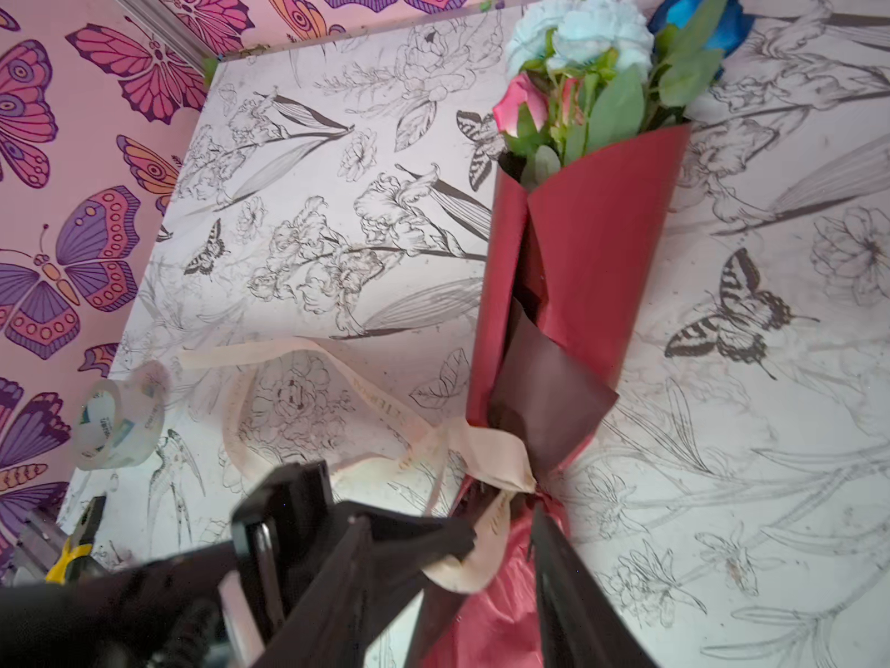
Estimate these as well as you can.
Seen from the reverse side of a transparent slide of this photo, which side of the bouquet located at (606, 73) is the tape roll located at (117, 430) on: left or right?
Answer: right
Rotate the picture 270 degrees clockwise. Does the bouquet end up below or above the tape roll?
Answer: above
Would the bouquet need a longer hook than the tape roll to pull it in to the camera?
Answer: no
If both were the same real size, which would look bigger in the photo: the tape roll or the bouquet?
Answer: the bouquet
